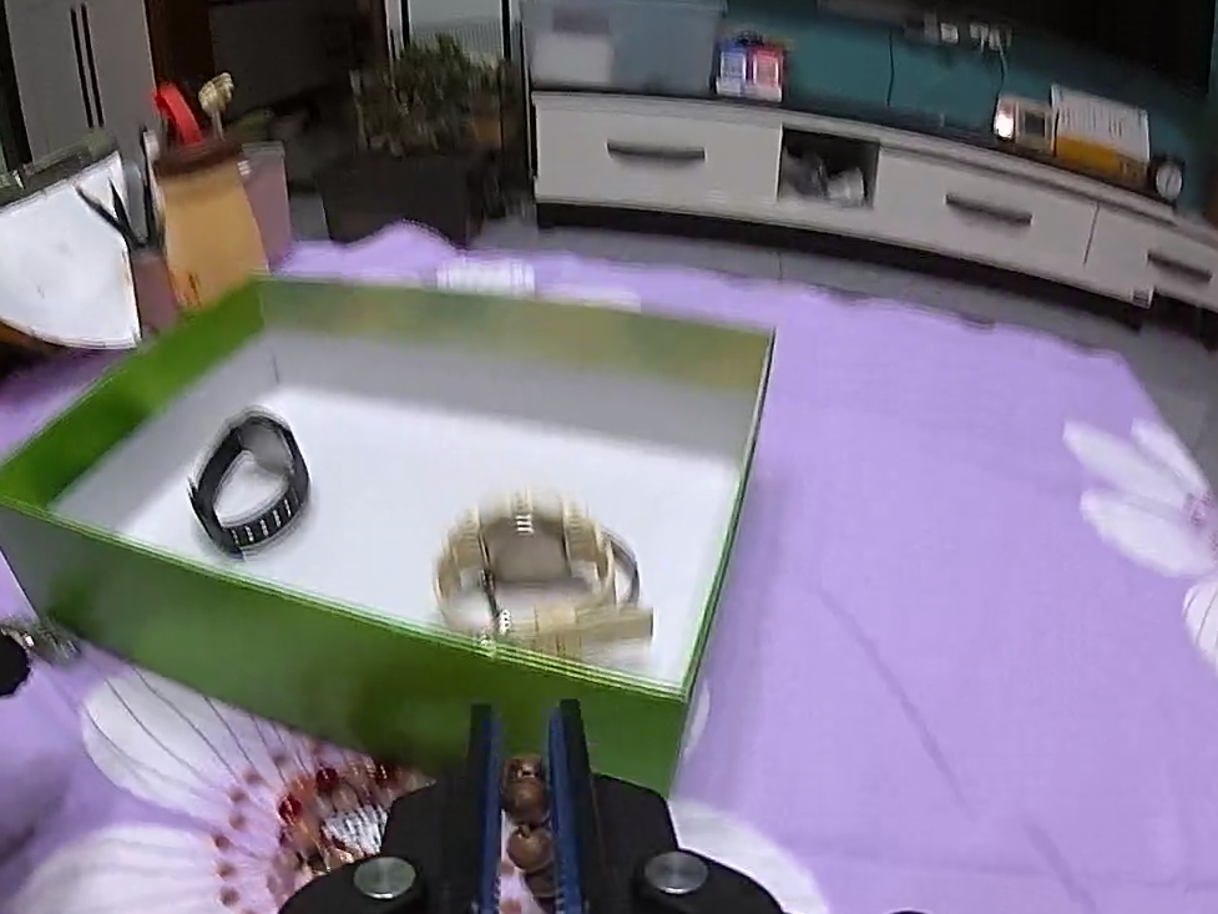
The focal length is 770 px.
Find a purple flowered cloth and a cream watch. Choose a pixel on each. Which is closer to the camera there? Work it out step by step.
Purple flowered cloth: pixel (1001, 690), depth ≈ 24.8 cm
Cream watch: pixel (530, 538), depth ≈ 28.0 cm
Depths: 24.8 < 28.0
Closer to the camera: purple flowered cloth
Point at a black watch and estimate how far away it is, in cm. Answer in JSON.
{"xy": [253, 437], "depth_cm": 35.0}
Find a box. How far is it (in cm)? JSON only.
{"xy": [426, 403], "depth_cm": 39.7}
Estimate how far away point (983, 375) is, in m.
0.432
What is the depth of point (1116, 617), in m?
0.269
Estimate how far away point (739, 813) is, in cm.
22.1
